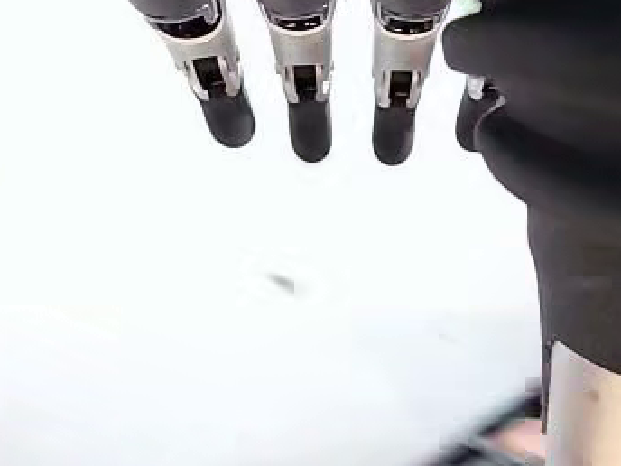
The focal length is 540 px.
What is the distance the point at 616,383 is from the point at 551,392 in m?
0.01

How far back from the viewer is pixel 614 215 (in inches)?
2.38

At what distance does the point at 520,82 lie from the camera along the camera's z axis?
0.204 ft

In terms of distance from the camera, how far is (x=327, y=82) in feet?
0.57

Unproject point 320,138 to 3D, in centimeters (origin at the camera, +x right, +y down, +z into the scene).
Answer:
(0.4, -3.3, 19.7)

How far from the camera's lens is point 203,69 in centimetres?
15.9

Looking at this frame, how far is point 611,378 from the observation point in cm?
7.8

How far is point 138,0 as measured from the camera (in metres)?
0.12

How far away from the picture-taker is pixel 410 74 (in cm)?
15.9

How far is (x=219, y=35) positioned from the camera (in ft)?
0.48

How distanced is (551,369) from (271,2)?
0.10 meters

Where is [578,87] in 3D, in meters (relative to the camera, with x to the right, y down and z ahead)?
(0.028, -0.015, 0.056)

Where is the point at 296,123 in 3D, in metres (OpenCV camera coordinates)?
(-0.004, -0.036, 0.188)

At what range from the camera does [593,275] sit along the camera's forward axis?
0.07 meters
